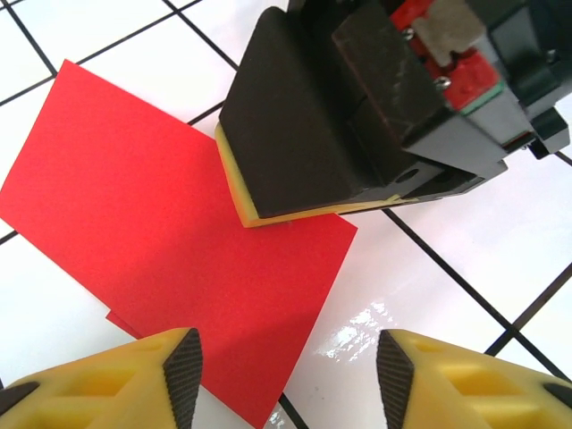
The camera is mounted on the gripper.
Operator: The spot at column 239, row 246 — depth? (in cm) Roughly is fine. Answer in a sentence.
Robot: The spot at column 239, row 246 lies at roughly 18 centimeters from the camera.
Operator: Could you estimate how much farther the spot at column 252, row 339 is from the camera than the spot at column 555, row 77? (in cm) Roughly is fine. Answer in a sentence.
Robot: The depth offset of the spot at column 252, row 339 relative to the spot at column 555, row 77 is 9 centimeters.
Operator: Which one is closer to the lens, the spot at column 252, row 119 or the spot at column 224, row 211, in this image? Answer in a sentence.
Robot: Between the spot at column 252, row 119 and the spot at column 224, row 211, the one that comes first in depth is the spot at column 252, row 119.
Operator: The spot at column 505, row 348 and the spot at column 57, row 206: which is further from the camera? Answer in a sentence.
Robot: Depth comparison of the spot at column 505, row 348 and the spot at column 57, row 206: the farther is the spot at column 57, row 206.
